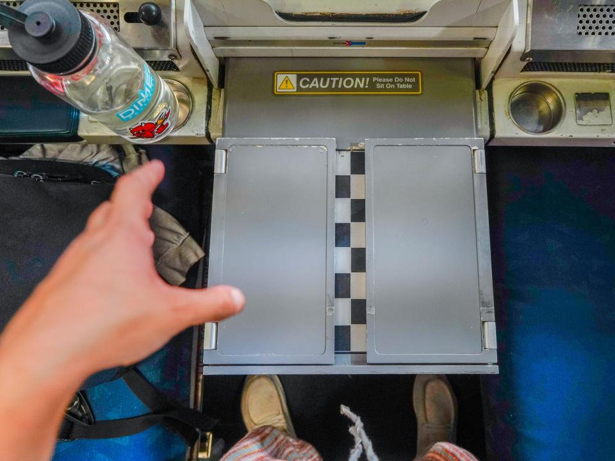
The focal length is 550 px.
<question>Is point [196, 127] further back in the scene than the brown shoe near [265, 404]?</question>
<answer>No.</answer>
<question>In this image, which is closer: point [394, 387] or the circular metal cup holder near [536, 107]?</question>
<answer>The circular metal cup holder near [536, 107].</answer>
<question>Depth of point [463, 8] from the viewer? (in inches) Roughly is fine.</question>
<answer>28 in.</answer>
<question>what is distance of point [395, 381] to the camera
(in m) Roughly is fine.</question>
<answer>1.11 m.</answer>
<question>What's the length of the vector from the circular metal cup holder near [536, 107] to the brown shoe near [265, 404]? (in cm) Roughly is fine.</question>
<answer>73 cm.</answer>
